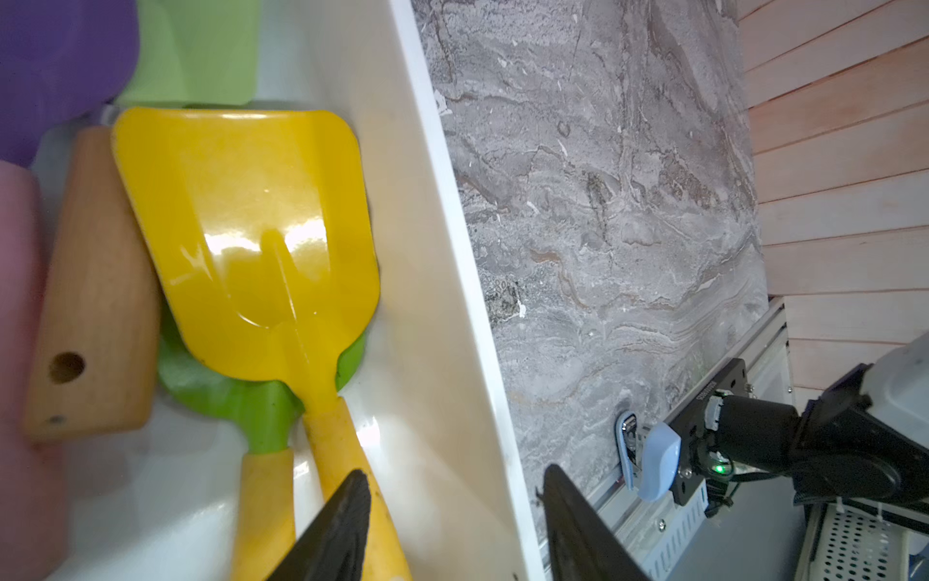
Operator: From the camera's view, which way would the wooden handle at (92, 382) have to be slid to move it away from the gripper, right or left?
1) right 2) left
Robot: 2
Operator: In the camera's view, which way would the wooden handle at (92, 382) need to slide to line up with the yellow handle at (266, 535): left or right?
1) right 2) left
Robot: 1
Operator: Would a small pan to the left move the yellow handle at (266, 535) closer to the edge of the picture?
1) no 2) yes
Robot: 1
